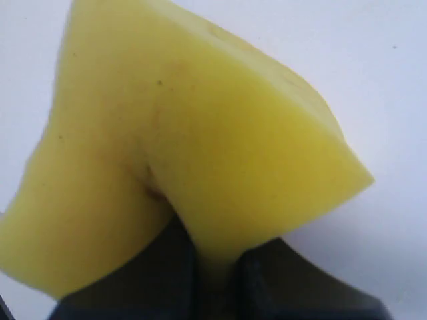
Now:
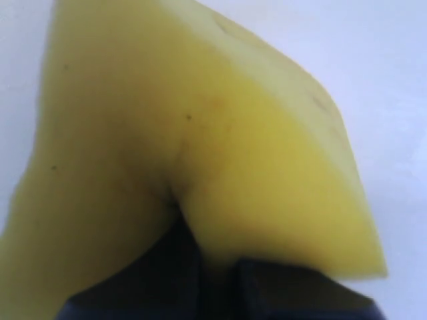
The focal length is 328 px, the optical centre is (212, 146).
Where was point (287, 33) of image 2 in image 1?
out of view
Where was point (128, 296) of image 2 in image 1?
on the gripper
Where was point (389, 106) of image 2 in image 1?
out of view
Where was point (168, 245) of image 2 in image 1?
on the gripper
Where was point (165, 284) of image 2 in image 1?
on the gripper
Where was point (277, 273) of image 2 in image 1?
on the gripper
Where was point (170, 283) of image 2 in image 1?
on the gripper
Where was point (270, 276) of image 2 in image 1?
on the gripper
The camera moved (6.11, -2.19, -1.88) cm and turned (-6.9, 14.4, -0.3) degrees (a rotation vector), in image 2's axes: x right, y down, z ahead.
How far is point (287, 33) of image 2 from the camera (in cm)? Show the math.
Match in image 1: out of view, so can't triangulate
Depth ≈ 12.4 cm
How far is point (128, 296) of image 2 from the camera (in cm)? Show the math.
Match in image 1: it moves with the camera, so can't triangulate
Depth ≈ 6.0 cm
